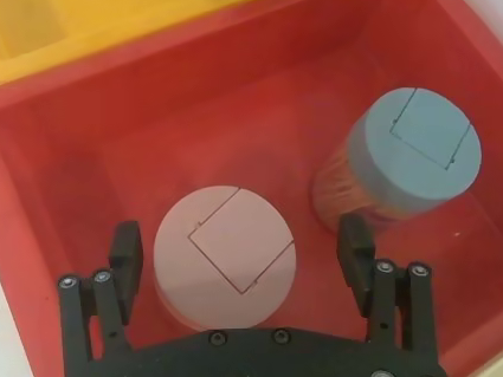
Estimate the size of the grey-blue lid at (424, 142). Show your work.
Physical size ≈ 5.1 cm
Edge pixels: (371, 196), (458, 109)
Size in the image = √((458 - 371)² + (196 - 109)²) = 123 px
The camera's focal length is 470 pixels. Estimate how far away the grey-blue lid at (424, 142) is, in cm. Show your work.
Depth = focal length · physical size / size in the image = 470 · 5.1 / 123 = 19.5 cm
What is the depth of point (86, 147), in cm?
24.7
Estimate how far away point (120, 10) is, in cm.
29.4
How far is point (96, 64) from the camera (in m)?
0.199
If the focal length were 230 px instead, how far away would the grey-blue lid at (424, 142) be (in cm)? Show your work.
Depth = focal length · physical size / size in the image = 230 · 5.1 / 123 = 9.5 cm
